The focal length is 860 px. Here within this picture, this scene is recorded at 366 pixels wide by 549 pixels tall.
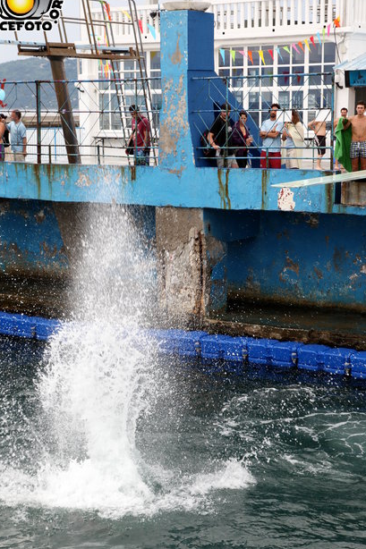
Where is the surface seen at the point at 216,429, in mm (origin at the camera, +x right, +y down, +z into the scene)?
(372, 1744, 9697)

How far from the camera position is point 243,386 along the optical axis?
1118 cm

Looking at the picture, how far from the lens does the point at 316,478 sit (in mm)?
8504

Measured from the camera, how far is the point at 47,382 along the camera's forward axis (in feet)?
37.6

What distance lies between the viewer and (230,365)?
39.3ft

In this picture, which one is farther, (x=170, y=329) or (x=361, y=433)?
(x=170, y=329)

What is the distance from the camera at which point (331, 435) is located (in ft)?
31.3

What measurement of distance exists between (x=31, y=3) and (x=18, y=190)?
398 cm

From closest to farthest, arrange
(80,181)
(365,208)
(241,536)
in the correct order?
(241,536)
(365,208)
(80,181)

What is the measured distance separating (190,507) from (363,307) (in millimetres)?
5933

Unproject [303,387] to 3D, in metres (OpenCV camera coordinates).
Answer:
(1.55, 1.45, 11.05)

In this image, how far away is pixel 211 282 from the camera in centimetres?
1272

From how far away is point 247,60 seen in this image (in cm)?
2192

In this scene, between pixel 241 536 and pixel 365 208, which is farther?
pixel 365 208

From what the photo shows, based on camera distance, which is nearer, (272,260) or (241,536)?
(241,536)

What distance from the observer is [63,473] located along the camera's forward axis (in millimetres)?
8596

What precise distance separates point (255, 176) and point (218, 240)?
51.8 inches

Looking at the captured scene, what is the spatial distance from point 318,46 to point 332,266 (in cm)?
964

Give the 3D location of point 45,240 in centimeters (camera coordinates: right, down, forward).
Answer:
(-252, -63, 1573)

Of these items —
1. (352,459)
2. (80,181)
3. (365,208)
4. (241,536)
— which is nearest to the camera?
(241,536)

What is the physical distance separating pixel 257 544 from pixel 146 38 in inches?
708

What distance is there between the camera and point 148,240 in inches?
561

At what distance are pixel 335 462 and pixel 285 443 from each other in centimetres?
66
